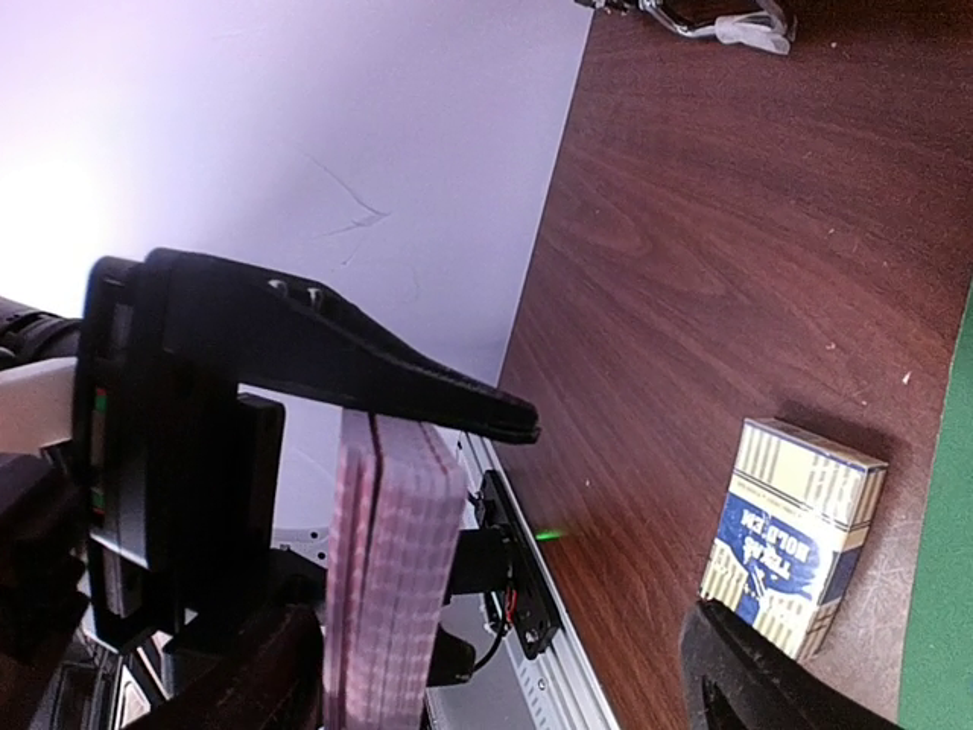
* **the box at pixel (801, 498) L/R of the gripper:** right
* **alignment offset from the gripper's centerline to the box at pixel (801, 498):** 12 cm to the right / 3 cm down
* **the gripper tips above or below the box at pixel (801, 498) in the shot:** below
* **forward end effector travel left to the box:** 7 cm
